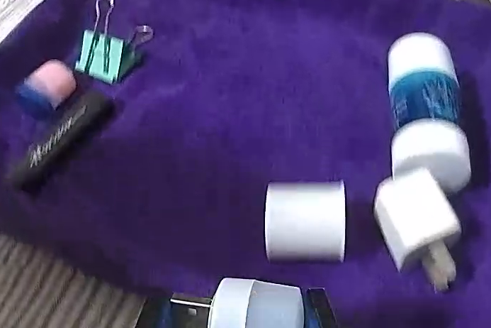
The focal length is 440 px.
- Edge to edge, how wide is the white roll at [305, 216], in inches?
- A gripper closing on the white roll at [305, 216] needs an opening of about 1.2 inches.
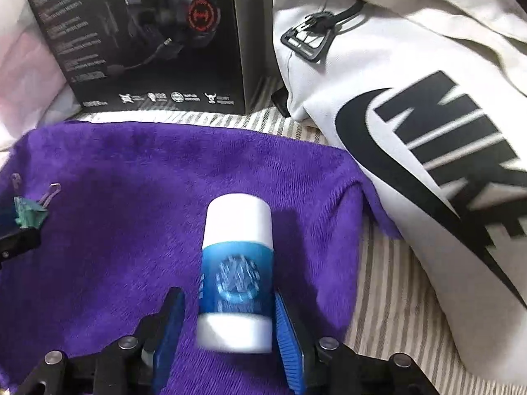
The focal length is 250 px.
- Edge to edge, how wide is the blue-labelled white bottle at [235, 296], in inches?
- A gripper closing on the blue-labelled white bottle at [235, 296] needs an opening of about 1.3 inches.
